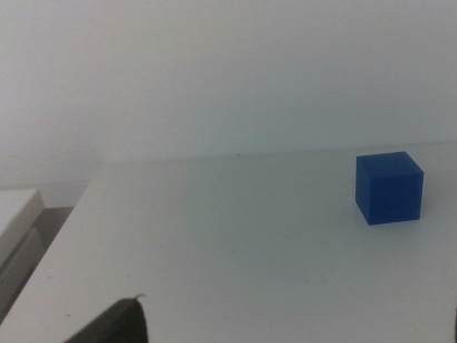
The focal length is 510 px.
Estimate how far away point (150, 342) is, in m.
0.354
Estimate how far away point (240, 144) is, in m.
0.621
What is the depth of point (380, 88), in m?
0.598
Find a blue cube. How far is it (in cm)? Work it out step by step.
Location: (390, 174)
Edges: (386, 154), (392, 221)
Span in the image = √((392 − 386)² + (221 − 154)²) = 67 px
Physical span ≈ 6.4 cm
Depth = focal length × physical span ÷ span in the image = 510 × 6.4 ÷ 67 = 48.7 cm
